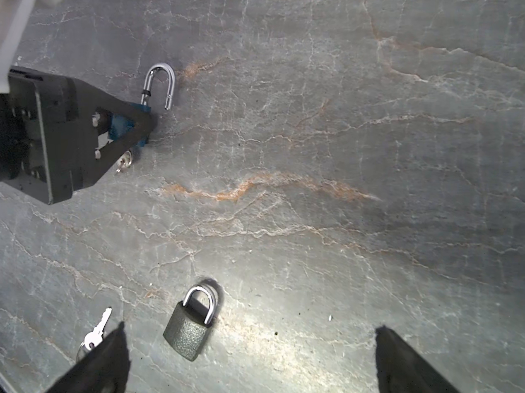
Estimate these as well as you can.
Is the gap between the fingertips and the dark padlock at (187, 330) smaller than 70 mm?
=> No
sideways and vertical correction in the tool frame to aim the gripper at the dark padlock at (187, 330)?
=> 47 mm to the left, 100 mm down
